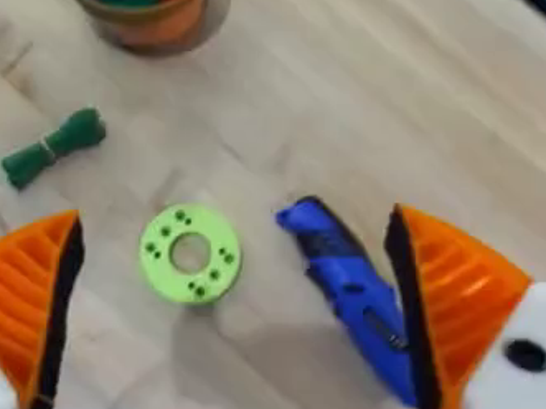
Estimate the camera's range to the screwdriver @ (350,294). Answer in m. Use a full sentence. Along the camera's viewing axis, the screwdriver @ (350,294) is 0.518 m out.
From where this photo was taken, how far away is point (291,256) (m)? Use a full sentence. The camera is separated from point (291,256) by 0.555 m.
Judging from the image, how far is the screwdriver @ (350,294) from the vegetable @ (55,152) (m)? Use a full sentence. The distance separating the screwdriver @ (350,294) and the vegetable @ (55,152) is roughly 0.289 m.
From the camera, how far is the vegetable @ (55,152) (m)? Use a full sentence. The vegetable @ (55,152) has a depth from the camera of 0.529 m.
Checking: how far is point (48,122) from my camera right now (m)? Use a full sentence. Seen from the camera, point (48,122) lies at a depth of 0.553 m.
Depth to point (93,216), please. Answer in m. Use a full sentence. The scene depth at point (93,216) is 0.541 m.
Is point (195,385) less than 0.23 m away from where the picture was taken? No.
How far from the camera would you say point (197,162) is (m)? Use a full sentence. Point (197,162) has a depth from the camera of 0.562 m.
